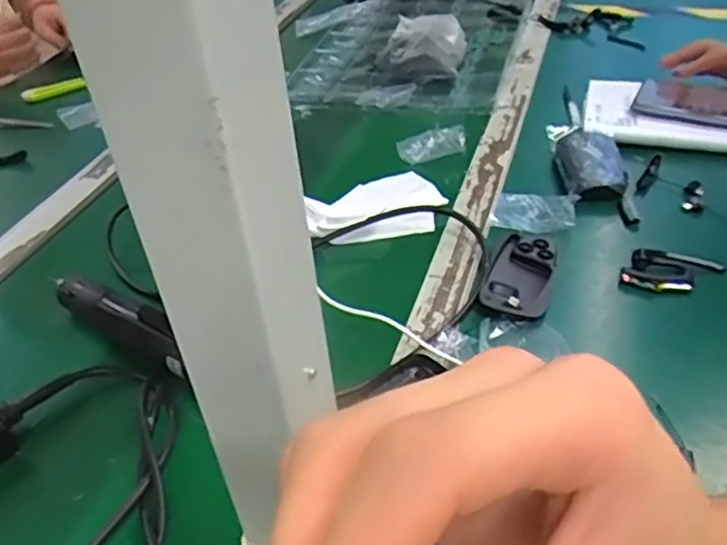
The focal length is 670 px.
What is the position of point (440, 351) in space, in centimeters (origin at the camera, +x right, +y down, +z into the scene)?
(5.9, 6.1, 51.6)

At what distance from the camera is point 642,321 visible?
543 mm

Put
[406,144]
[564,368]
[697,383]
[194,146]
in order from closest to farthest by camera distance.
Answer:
[564,368]
[194,146]
[697,383]
[406,144]

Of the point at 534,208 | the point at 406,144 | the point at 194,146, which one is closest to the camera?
the point at 194,146

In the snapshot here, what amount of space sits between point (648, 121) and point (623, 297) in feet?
0.94

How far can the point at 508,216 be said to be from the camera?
64.9 cm

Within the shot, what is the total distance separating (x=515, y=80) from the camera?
0.90m

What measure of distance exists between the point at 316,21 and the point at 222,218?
3.386ft

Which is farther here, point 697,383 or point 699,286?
point 699,286

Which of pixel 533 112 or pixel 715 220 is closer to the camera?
pixel 715 220

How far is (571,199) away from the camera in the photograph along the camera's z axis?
64.4cm

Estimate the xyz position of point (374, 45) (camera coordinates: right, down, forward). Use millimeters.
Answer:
(17, -353, 1031)

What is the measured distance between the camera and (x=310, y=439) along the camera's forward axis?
0.441 feet

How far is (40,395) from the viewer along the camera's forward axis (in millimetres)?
500

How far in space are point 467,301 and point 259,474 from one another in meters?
0.33

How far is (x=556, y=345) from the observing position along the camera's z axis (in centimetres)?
51.7

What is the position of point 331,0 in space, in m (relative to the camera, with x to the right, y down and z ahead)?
(-0.063, -0.536, 1.301)

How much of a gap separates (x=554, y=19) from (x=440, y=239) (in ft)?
1.99

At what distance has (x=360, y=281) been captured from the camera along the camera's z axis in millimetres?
679

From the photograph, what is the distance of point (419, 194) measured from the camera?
0.68 metres

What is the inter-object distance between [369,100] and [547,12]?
441 mm

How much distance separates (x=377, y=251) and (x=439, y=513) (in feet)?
1.85

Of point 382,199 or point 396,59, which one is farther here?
point 396,59
